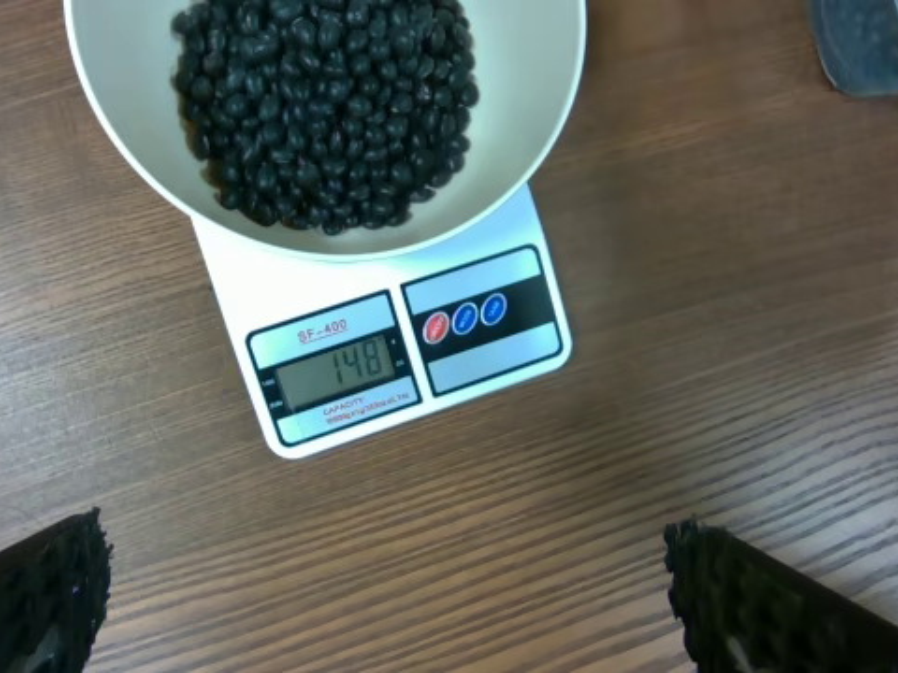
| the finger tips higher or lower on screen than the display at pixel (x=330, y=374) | lower |
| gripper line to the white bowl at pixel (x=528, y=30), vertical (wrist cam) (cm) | up 8 |
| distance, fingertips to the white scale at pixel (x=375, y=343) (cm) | 19 |
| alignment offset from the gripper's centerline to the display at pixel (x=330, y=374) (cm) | left 3, down 7 |
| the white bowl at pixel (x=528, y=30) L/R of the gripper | right |
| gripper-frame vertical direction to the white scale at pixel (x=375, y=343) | down |
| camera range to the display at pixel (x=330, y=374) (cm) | 28 |
